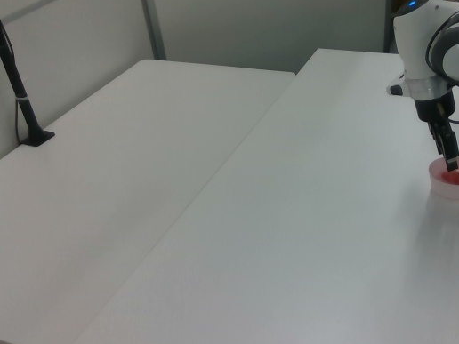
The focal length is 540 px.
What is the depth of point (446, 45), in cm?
89.0
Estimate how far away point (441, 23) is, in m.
0.971
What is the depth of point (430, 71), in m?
1.011
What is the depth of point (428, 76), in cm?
101.6
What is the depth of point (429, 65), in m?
1.006
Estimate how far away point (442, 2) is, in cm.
96.5
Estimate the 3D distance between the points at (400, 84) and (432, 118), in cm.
9.2
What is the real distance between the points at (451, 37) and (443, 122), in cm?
22.4
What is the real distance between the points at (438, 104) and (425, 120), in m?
0.041
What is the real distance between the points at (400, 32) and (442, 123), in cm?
20.5
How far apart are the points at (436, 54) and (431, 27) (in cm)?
8.6
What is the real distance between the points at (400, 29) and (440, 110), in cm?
18.2
